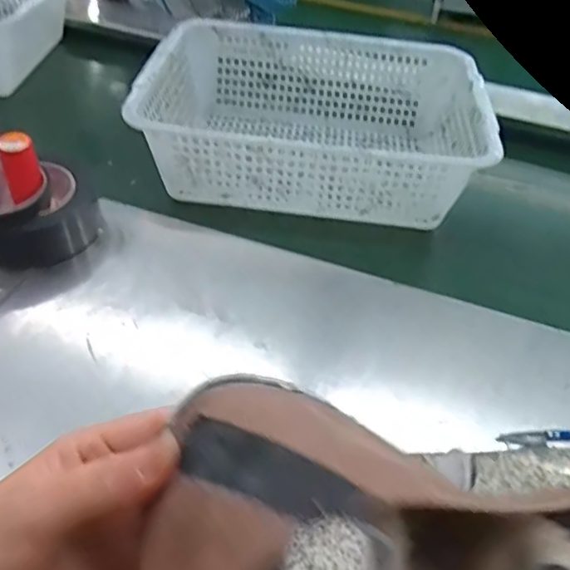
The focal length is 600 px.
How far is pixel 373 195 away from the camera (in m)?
0.652

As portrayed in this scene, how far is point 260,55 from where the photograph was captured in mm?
832

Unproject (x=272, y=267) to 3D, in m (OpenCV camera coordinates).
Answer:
(-0.013, -0.017, 0.587)

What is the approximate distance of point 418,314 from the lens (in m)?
0.543

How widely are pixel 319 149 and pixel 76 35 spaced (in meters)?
0.644

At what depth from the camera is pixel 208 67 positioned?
833mm

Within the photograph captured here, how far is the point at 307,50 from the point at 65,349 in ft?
1.764

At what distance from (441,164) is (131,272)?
1.064 feet

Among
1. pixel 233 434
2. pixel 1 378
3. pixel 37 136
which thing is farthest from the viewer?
pixel 37 136

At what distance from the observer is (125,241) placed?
0.593 meters

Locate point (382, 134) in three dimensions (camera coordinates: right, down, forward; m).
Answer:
(0.140, -0.217, 0.865)

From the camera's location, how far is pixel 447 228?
0.723m

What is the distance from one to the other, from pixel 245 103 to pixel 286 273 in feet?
1.250

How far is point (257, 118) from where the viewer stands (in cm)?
87.1

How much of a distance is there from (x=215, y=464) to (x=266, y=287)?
396 mm

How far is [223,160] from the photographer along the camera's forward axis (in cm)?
63.6

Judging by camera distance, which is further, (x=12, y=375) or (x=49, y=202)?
(x=49, y=202)

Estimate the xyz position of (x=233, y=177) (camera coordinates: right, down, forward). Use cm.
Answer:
(-5.5, -11.7, 65.3)

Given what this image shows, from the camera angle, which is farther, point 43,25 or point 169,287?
point 43,25

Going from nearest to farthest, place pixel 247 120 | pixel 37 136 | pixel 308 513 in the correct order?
pixel 308 513
pixel 247 120
pixel 37 136

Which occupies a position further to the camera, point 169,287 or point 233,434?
point 169,287

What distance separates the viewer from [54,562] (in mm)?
205

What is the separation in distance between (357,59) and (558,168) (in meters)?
0.310
